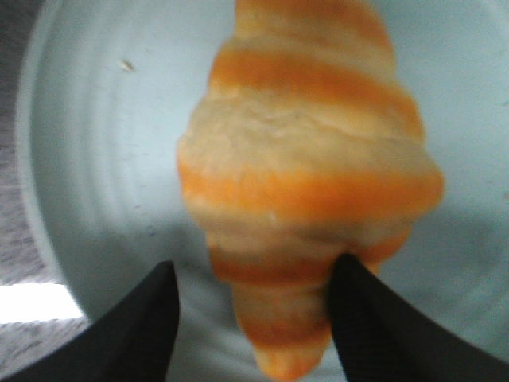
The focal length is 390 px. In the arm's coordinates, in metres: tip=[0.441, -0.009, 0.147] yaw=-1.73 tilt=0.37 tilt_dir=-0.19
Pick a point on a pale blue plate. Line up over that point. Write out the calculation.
Pale blue plate: at (95, 159)
Where the gripper would land: (259, 288)
Gap right in the picture ≈ -0.058 m
Gap up in the picture ≈ 0.043 m
Picture right, in the arm's axes = (cos(yaw), sin(yaw)) = (cos(-1.73), sin(-1.73)) = (-0.159, -0.987)
Picture up, in the arm's axes = (-sin(yaw), cos(yaw)) = (0.987, -0.159)
Move = gap right · picture right + gap up · picture up = -0.058 · (-0.159, -0.987) + 0.043 · (0.987, -0.159) = (0.052, 0.050) m
Target = tip + move = (0.441, -0.009) + (0.052, 0.050) = (0.493, 0.041) m
Length of the move = √(0.052² + 0.050²) = 0.072 m
Lined up before the move (within 0.02 m)? 0.072 ≥ 0.02, so no
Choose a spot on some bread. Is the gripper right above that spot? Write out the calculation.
Bread: at (301, 174)
Where the gripper would land: (259, 288)
Gap right in the picture ≈ 0.013 m
Gap up in the picture ≈ 0.033 m
Picture right, in the arm's axes = (cos(yaw), sin(yaw)) = (cos(-1.73), sin(-1.73)) = (-0.159, -0.987)
Picture up, in the arm's axes = (-sin(yaw), cos(yaw)) = (0.987, -0.159)
Move = gap right · picture right + gap up · picture up = 0.013 · (-0.159, -0.987) + 0.033 · (0.987, -0.159) = (0.031, -0.018) m
Target = tip + move = (0.441, -0.009) + (0.031, -0.018) = (0.472, -0.027) m
Length of the move = √(0.031² + (-0.018)²) = 0.036 m
Lined up (within 0.02 m)? 0.036 ≥ 0.02, so no
